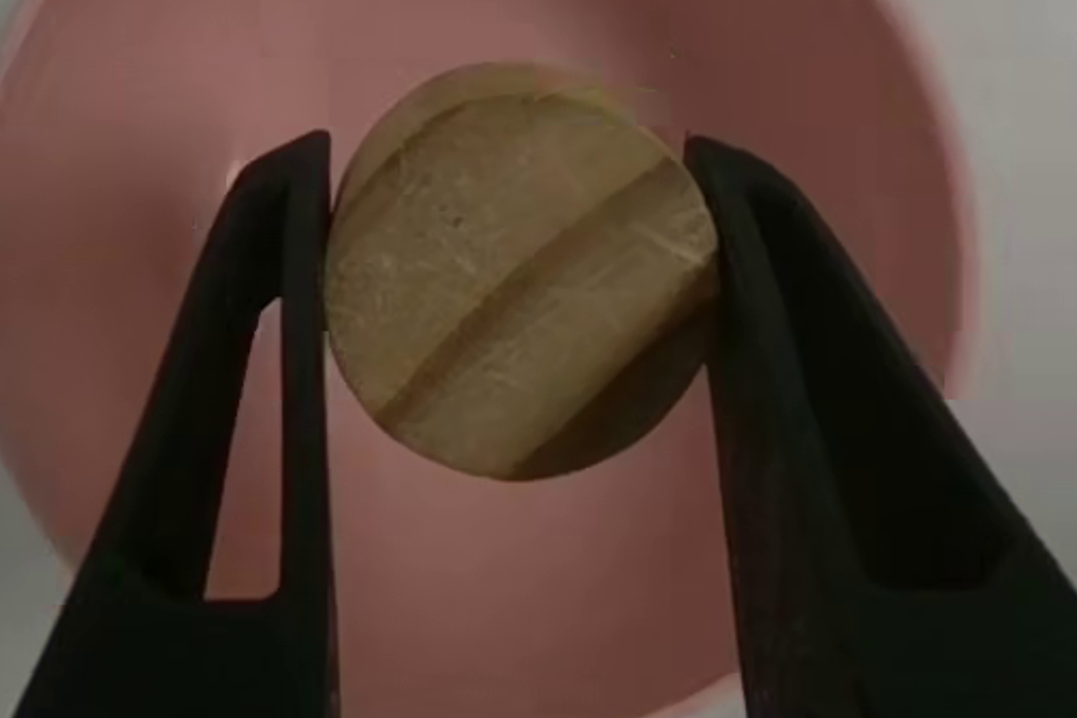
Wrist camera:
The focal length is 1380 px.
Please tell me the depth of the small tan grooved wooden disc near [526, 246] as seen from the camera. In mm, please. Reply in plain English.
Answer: The small tan grooved wooden disc near [526, 246] is at a depth of 102mm.
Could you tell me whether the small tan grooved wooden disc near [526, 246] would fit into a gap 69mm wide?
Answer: yes
